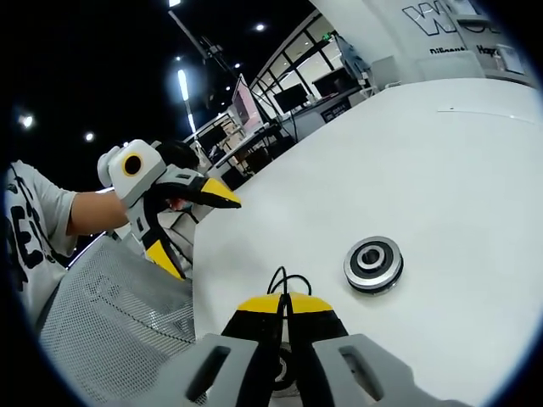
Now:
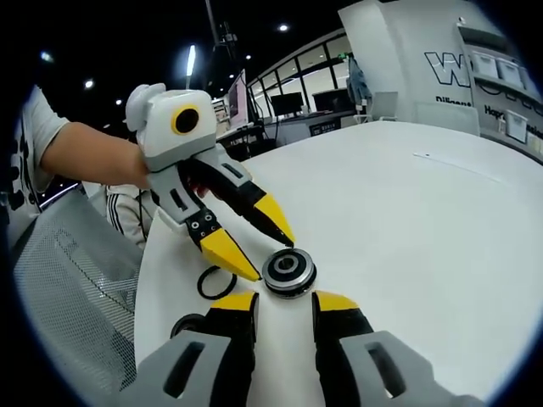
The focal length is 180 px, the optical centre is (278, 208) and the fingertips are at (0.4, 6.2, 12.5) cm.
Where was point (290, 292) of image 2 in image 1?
[379, 286]
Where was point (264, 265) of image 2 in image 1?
[345, 261]
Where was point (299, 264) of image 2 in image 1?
[386, 256]
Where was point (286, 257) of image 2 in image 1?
[369, 249]
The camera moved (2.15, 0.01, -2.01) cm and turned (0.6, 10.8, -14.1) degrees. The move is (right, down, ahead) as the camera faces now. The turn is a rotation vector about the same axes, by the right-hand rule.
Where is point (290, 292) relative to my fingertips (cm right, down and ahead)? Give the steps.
Match in image 1: (379, 286)
Lens distortion: too large to triangulate
Depth ~ 12.2 cm
Right of the camera ~ 0.9 cm
Down from the camera ~ 6.1 cm
Offset = (right, down, depth) - fingertips = (0.9, 6.1, 12.2) - (0.4, 6.2, 12.5) = (0.5, -0.1, -0.3) cm
Is that point where the fingertips would close? yes
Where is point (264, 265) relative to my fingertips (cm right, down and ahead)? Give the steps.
Match in image 1: (345, 261)
Lens distortion: too large to triangulate
Depth ~ 14.3 cm
Right of the camera ~ -1.2 cm
Down from the camera ~ 4.7 cm
Offset = (right, down, depth) - fingertips = (-1.2, 4.7, 14.3) - (0.4, 6.2, 12.5) = (-1.6, -1.5, 1.8) cm
Is that point where the fingertips would close? no
